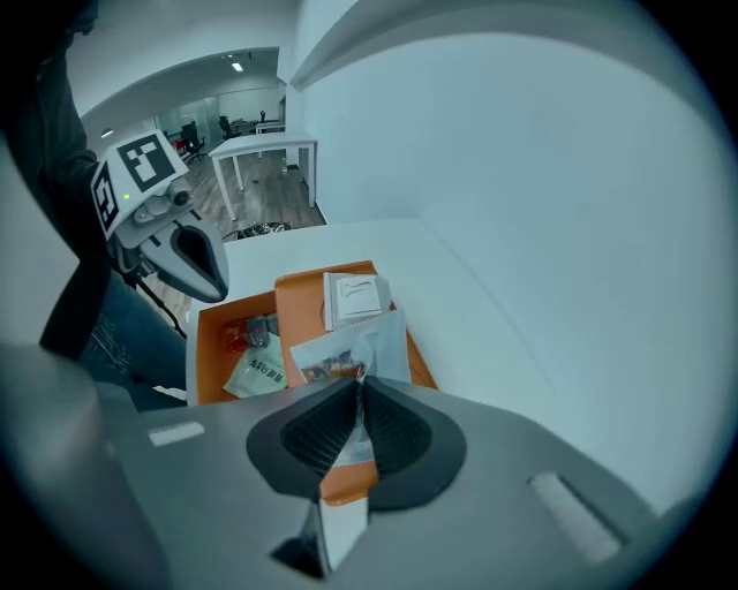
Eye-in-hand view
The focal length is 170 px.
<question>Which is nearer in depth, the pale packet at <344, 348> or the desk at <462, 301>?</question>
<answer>pale packet</answer>
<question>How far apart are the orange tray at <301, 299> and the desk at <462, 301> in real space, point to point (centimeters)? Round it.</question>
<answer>32</answer>
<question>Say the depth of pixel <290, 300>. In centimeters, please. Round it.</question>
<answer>20</answer>
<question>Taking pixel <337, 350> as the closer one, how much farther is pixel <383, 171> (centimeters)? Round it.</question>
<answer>52</answer>
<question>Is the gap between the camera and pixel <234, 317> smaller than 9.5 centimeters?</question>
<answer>No</answer>
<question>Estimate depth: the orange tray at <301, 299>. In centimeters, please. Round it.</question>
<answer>21</answer>
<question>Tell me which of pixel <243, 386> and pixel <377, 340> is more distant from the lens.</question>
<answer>pixel <243, 386></answer>
